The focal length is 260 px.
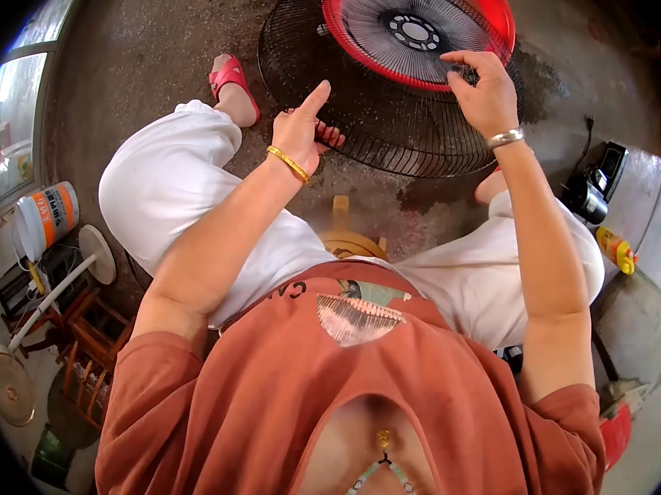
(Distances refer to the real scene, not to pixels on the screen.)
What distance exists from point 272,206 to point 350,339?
0.16 m

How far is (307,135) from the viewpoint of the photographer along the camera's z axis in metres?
0.27

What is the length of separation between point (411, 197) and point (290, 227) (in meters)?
0.41

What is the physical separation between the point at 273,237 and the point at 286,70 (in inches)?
18.37

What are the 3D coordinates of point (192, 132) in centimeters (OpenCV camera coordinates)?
(-20.1, -16.6, 30.2)

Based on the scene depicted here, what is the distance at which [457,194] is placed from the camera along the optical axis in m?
0.65

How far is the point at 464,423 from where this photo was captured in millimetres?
135

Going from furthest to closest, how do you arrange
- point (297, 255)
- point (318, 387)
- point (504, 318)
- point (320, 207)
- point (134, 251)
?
point (320, 207)
point (297, 255)
point (504, 318)
point (134, 251)
point (318, 387)

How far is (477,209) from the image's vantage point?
66.5cm

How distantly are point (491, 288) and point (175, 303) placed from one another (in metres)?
0.41

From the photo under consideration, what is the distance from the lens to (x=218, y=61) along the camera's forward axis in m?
0.47

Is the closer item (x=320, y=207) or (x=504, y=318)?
(x=504, y=318)

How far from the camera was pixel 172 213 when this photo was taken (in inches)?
9.91

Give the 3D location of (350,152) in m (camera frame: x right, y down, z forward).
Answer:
(0.050, -0.254, 0.645)

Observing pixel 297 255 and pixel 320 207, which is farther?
pixel 320 207

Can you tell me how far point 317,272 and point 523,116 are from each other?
0.77 m

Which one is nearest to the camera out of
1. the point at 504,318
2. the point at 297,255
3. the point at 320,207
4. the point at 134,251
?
the point at 134,251

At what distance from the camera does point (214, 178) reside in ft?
1.04

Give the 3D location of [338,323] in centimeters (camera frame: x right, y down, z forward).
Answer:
(0.6, 6.7, 21.7)

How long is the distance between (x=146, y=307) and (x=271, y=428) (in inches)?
7.44

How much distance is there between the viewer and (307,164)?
0.934 feet

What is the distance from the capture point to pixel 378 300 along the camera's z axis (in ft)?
0.95
